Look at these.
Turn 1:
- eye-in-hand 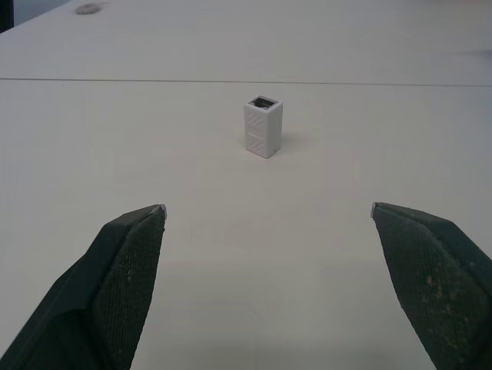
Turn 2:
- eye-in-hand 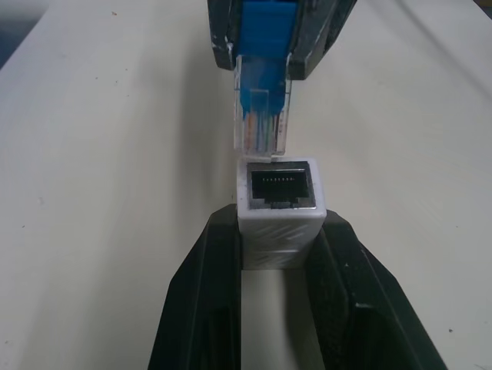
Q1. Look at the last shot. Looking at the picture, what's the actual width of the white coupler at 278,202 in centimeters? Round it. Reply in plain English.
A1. Just about 2 cm.

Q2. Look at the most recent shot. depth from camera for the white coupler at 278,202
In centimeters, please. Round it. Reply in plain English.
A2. Close to 7 cm.

